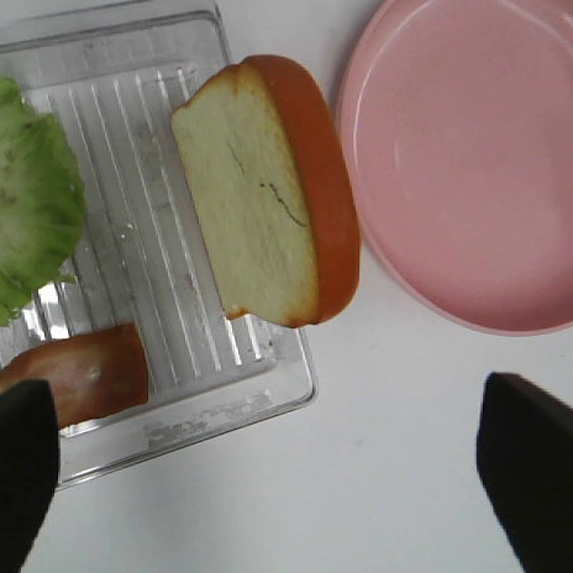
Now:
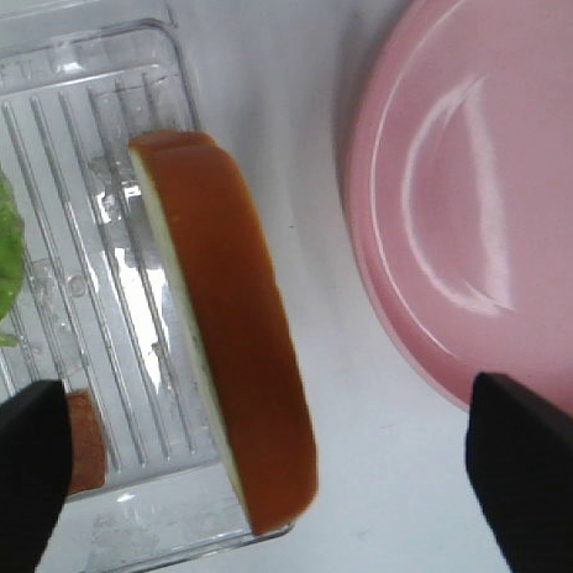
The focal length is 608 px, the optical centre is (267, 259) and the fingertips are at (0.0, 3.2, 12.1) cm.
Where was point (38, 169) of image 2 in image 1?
[97, 141]
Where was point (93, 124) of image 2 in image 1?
[140, 106]
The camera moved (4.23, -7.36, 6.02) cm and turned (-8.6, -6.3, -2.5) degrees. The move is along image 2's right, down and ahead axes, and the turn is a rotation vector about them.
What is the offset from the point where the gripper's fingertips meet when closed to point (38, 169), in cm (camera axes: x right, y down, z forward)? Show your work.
Match in image 1: (97, 141)
Lens distortion: small
Corrected for the turn = (97, 141) rotated by (8.6, 6.3, 2.5) degrees = (169, 41)
Shift in x = 169 - 38 = 131 px
Pixels from centre = 169 - 267 = -98 px
Depth = (focal length * move right - pixels from centre * move ahead) / shift = (608 * 4.23 - (-98) * 6.02) / 131 = (2571.84 - (-589.96)) / 131 = 3161.8 / 131 = 24.1 cm
Right of the camera = (x - centre x) * depth / focal length = (38 - 267) * 24.1 / 608 = -9.1 cm
Down from the camera = (y - centre y) * depth / focal length = (169 - 259) * 24.1 / 608 = -3.6 cm
Offset = (right, down, depth) - fingertips = (-9.1, -3.6, 24.1) - (0.0, 3.2, 12.1) = (-9.1, -6.8, 12.0) cm
Would the fingertips close on that exact spot? no
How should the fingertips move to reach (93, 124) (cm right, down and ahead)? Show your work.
Match in image 1: (140, 106)
Lens distortion: small
Corrected for the turn = (140, 106) rotated by (8.6, 6.3, 2.5) degrees = (213, 4)
Shift in x = 213 - 93 = 120 px
Pixels from centre = 213 - 267 = -54 px
Depth = (focal length * move right - pixels from centre * move ahead) / shift = (608 * 4.23 - (-54) * 6.02) / 120 = (2571.84 - (-325.08)) / 120 = 2896.92 / 120 = 24.1 cm
Right of the camera = (x - centre x) * depth / focal length = (93 - 267) * 24.1 / 608 = -6.9 cm
Down from the camera = (y - centre y) * depth / focal length = (124 - 259) * 24.1 / 608 = -5.4 cm
Offset = (right, down, depth) - fingertips = (-6.9, -5.4, 24.1) - (0.0, 3.2, 12.1) = (-6.9, -8.6, 12.0) cm
Would the fingertips close on that exact spot? no
